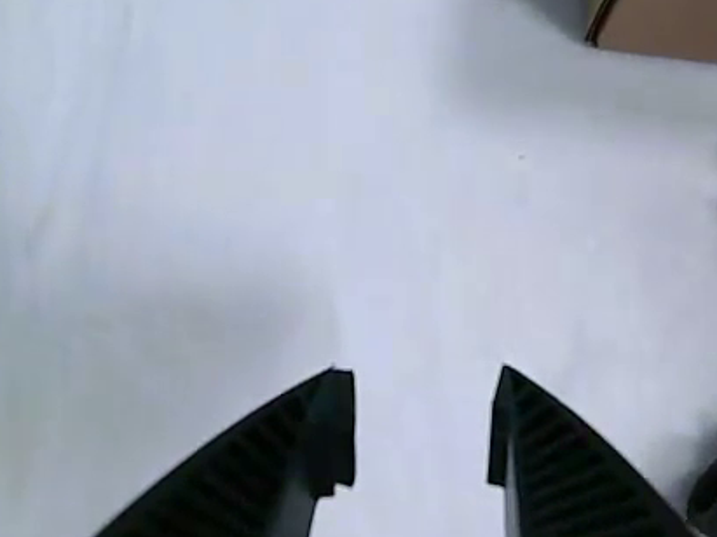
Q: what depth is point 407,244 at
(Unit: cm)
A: Roughly 19.4 centimetres
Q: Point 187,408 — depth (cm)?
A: Roughly 18.4 centimetres
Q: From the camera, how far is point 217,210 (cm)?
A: Roughly 19.6 centimetres
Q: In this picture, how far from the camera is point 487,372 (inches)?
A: Roughly 7.3 inches
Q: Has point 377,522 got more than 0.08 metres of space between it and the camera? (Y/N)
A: Y
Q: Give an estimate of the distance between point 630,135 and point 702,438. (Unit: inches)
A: Roughly 3.0 inches
